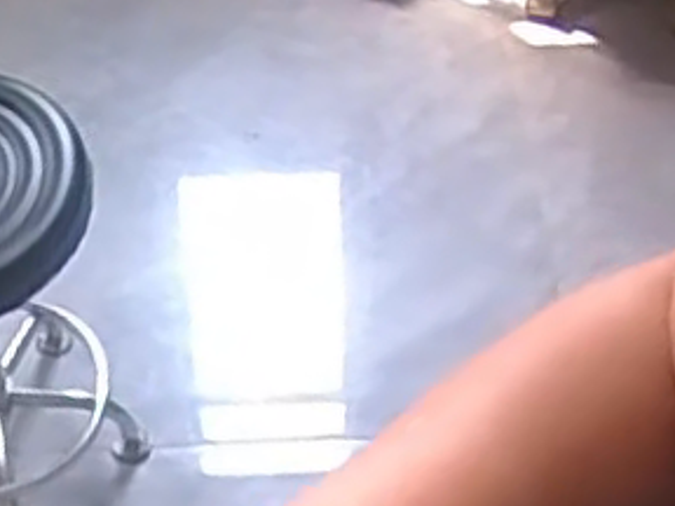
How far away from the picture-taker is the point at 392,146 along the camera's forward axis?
2.129 metres

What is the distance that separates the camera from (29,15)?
7.360 ft

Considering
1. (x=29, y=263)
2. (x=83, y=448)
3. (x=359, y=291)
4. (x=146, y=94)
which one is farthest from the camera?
(x=146, y=94)

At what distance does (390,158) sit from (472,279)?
23.0 cm

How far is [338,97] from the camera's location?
2258 millimetres

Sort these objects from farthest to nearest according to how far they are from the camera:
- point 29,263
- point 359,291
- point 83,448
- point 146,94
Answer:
point 146,94
point 359,291
point 83,448
point 29,263

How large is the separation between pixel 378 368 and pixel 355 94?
0.581 metres

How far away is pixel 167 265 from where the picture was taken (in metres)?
2.036

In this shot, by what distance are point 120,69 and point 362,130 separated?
1.389ft

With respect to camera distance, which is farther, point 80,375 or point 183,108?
point 183,108

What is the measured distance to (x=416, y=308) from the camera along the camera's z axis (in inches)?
80.33

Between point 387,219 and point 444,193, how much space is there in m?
0.100

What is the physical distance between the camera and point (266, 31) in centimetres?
233.6

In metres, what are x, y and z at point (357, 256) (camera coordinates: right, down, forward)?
(0.029, 0.005, 2.048)

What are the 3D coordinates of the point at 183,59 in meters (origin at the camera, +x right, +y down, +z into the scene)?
(-0.261, -0.329, 2.287)

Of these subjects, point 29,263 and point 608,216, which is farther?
point 608,216

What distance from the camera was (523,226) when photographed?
2060 millimetres

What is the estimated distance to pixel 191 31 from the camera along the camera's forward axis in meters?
2.323

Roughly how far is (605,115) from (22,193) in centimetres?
111.8

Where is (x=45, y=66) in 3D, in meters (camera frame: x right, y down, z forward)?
(-0.489, -0.312, 2.242)

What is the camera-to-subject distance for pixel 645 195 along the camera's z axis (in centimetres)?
206.3

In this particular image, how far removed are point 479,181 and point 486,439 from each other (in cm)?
171.8

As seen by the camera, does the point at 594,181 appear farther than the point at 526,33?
No
